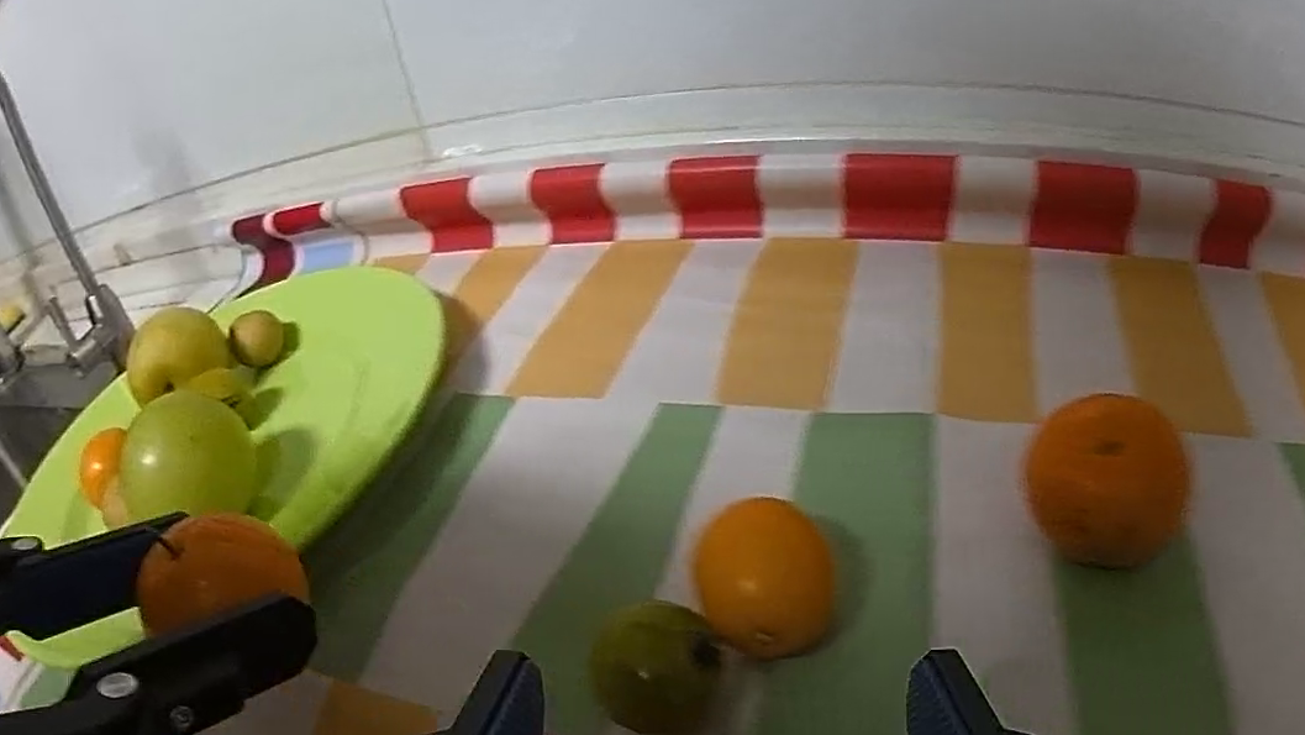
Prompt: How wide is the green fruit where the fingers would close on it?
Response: 26 mm

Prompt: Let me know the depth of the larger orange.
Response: 152 mm

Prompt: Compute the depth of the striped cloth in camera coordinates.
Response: 143 mm

